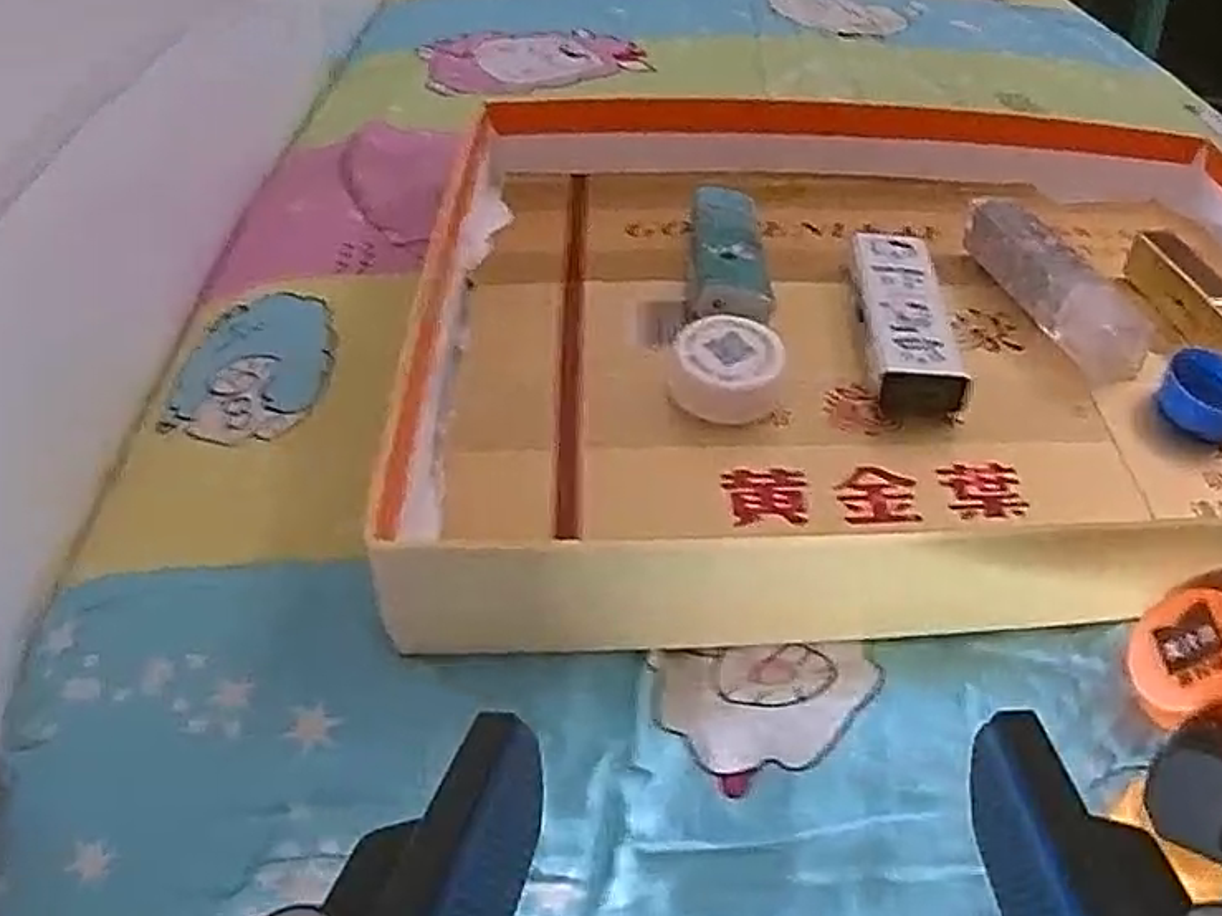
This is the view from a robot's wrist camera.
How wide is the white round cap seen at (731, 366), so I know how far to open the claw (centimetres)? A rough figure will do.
About 3 centimetres across.
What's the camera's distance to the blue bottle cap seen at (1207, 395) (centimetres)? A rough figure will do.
Roughly 29 centimetres.
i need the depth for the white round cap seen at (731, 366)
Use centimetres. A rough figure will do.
It's 26 centimetres away.
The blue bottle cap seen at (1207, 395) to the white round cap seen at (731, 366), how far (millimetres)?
It comes to 145 millimetres.
